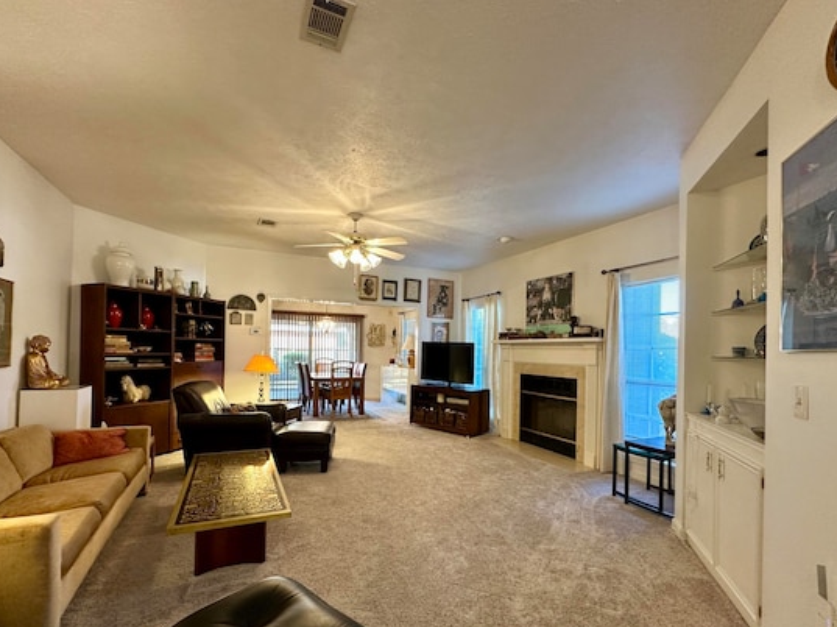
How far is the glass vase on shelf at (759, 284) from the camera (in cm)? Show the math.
Opposite edges: (759, 266), (758, 301)
Real size ≈ 20.5 cm
Apparent size = √((759 − 758)² + (301 − 266)²) = 35 px
Focal length ≈ 420 px
Distance = focal length × real size ÷ apparent size = 420 × 20.5 ÷ 35 = 246.0 cm
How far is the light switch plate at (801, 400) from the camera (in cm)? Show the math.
Opposite edges: (801, 385), (801, 419)
Real size ≈ 13.0 cm
Apparent size = 419 − 385 = 34 px
Distance = focal length × real size ÷ apparent size = 420 × 13.0 ÷ 34 = 160.6 cm
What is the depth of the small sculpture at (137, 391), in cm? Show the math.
Opposite edges: (121, 389), (150, 389)
Real size ≈ 31.0 cm
Apparent size = 150 − 121 = 29 px
Distance = focal length × real size ÷ apparent size = 420 × 31.0 ÷ 29 = 449.0 cm
